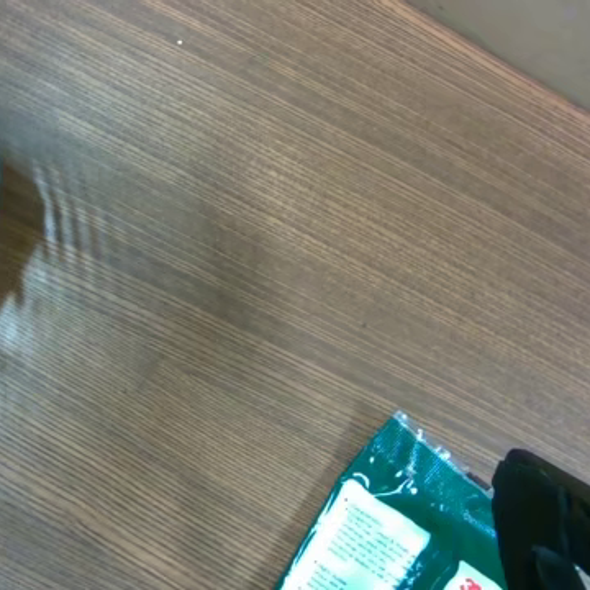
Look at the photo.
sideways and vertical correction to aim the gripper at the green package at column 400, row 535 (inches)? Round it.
4 to the right, 6 down

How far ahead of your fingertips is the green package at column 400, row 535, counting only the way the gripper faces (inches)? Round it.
5

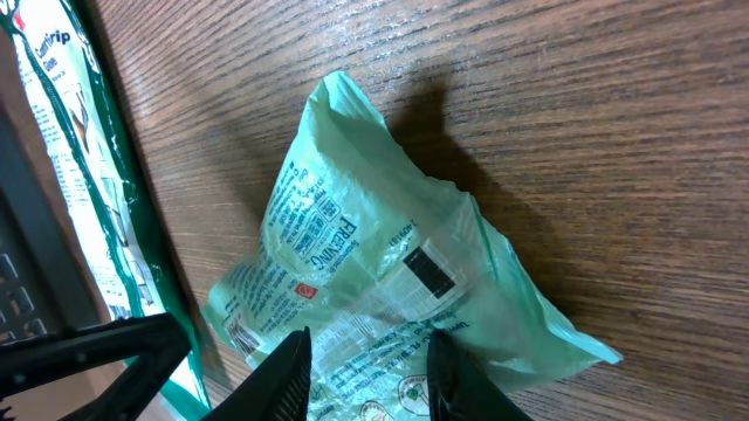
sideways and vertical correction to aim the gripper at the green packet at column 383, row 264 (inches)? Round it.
0 to the right, 1 up

